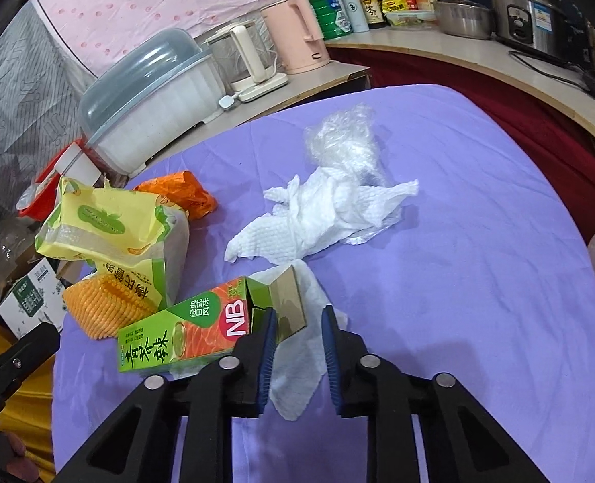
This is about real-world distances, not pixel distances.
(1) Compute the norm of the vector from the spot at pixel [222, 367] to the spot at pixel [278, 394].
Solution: 0.076m
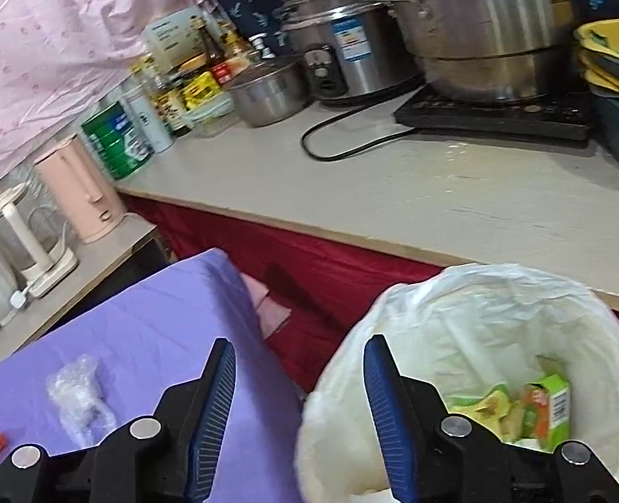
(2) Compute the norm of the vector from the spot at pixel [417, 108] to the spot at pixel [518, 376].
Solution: 0.373m
